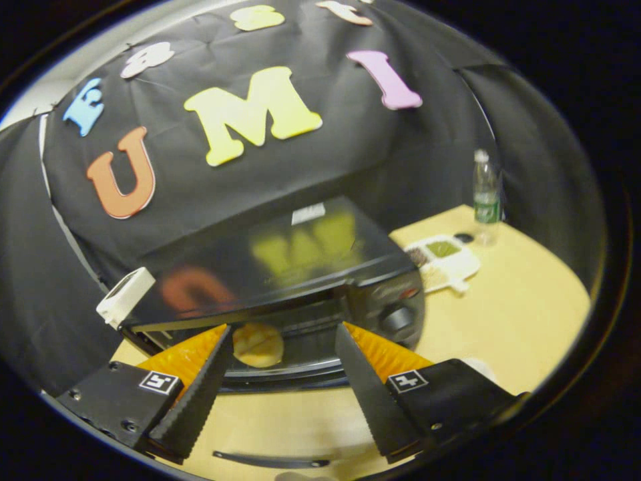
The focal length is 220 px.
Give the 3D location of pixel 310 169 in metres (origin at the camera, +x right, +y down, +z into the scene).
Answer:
(-0.020, -0.221, 0.558)

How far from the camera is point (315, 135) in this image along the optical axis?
52.9cm

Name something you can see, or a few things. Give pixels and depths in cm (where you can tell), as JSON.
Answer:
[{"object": "oven", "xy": [280, 268], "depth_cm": 19.6}, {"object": "white tray", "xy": [443, 261], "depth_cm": 39.5}, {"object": "water bottle", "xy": [484, 194]}]

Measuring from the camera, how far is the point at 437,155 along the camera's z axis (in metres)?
0.584

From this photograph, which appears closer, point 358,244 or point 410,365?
point 410,365

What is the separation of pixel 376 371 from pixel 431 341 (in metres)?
0.258

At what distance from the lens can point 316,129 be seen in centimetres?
52.5

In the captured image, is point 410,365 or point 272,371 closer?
point 410,365

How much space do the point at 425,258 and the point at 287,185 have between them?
0.409m

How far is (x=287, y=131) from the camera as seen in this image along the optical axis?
1.697 feet

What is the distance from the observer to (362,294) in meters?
0.148

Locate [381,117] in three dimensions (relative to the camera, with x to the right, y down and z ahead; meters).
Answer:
(0.206, -0.414, 0.526)

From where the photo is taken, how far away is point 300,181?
566 mm

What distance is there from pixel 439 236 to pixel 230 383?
1.819 ft

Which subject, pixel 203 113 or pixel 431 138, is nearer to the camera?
pixel 203 113

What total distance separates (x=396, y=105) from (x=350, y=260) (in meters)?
0.645

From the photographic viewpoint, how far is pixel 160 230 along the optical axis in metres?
0.516

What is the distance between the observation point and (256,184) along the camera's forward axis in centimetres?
54.7
